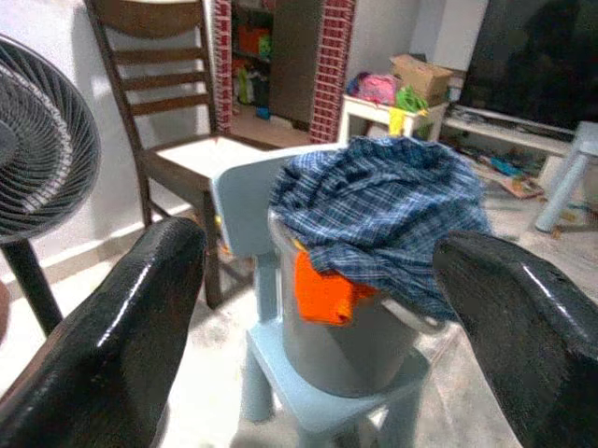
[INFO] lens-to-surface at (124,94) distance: 1135 mm.
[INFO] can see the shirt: Yep.
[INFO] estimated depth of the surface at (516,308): 71 mm.
